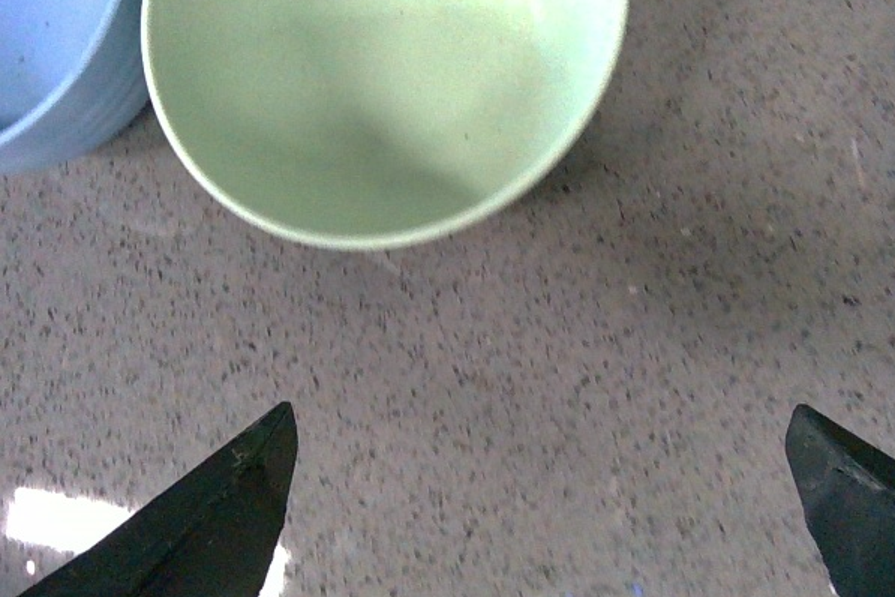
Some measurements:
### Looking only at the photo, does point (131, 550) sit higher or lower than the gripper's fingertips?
Point (131, 550) is lower in the photo.

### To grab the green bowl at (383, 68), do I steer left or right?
Left, no doubt.

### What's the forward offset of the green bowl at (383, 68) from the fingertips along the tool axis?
That'd be 0.152 m.

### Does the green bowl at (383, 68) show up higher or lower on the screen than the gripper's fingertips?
The green bowl at (383, 68) is higher in the photo.

